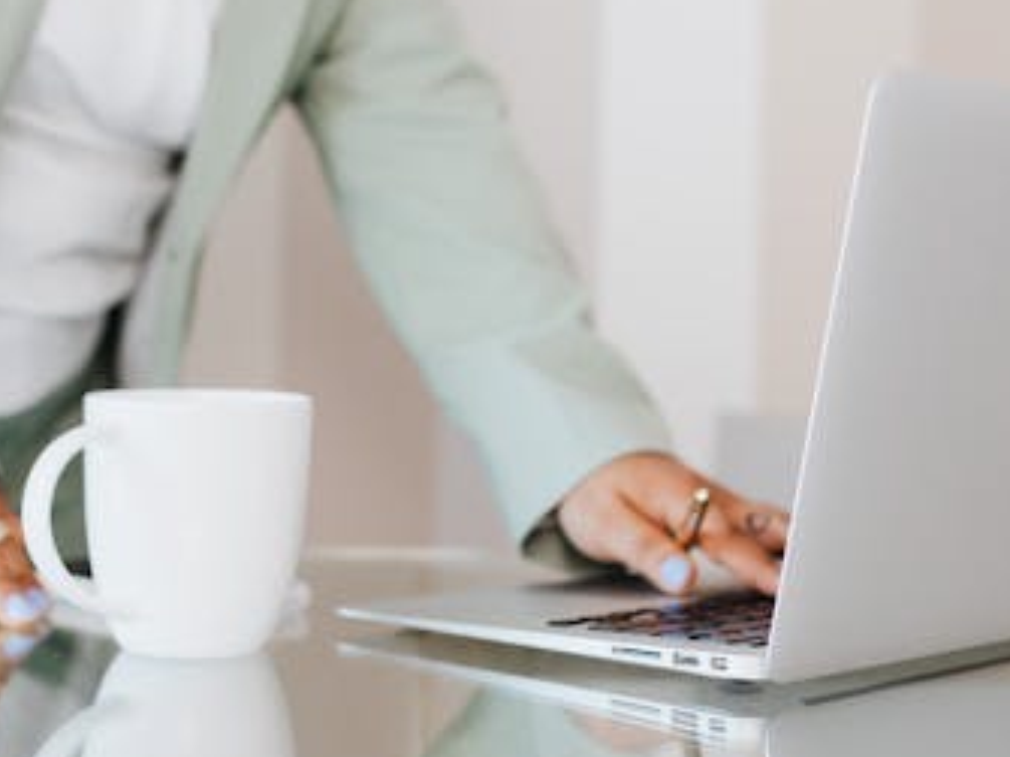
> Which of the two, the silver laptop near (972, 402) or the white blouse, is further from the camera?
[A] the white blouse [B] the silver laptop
A
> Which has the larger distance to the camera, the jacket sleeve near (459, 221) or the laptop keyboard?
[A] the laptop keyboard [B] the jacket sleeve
B
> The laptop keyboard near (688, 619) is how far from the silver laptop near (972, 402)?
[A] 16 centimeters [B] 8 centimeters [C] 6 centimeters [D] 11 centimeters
A
